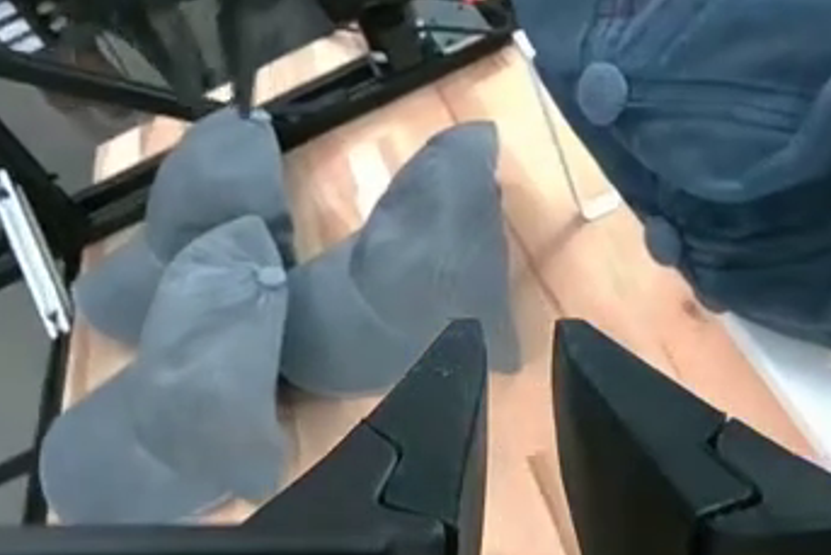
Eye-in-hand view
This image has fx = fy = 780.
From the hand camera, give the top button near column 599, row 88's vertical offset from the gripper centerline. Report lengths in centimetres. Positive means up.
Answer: 1.6
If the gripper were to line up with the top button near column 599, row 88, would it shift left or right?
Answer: right
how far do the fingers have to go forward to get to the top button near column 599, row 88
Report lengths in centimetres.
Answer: 12.5
